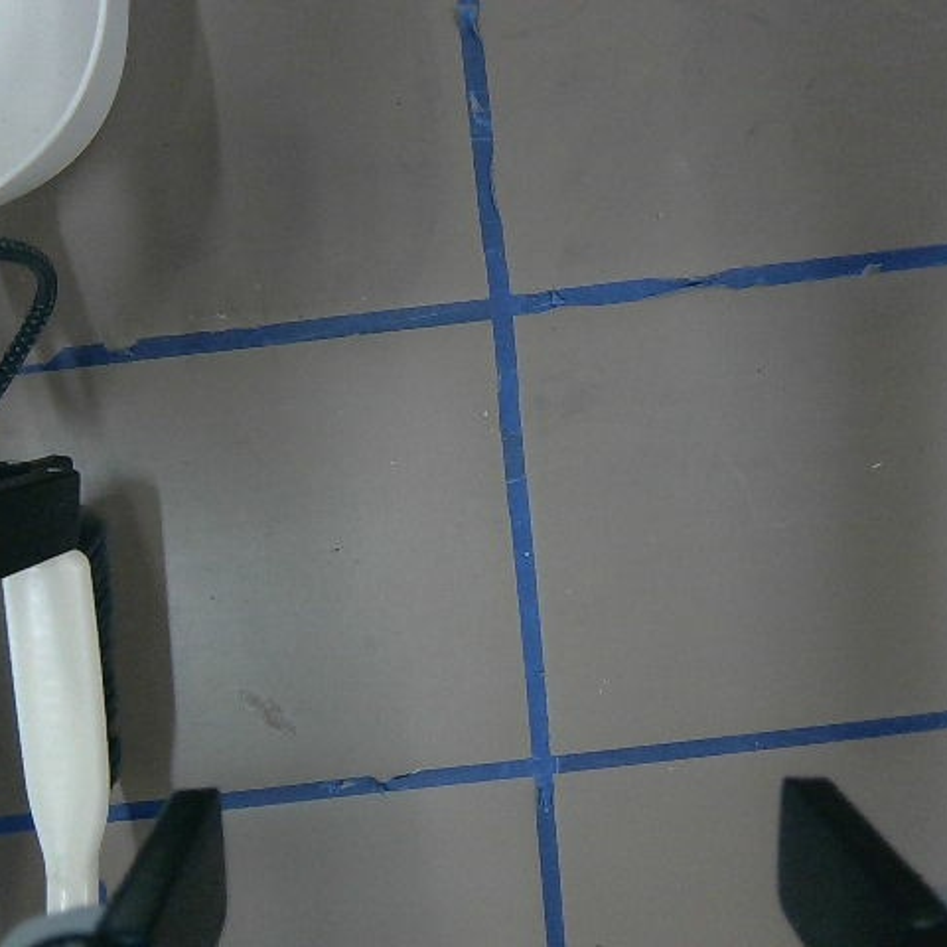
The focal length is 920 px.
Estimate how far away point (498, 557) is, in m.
0.462
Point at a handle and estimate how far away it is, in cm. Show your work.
Location: (52, 622)
Opposite edges: (21, 736), (105, 727)
Size in pixels = sqrt((105 - 21)^2 + (736 - 727)^2) = 84 px
Physical size: about 3.7 cm
Depth = focal length * physical size / size in pixels = 920 * 3.7 / 84 = 40.5 cm
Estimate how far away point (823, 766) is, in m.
0.486
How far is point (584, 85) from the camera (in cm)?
41.8
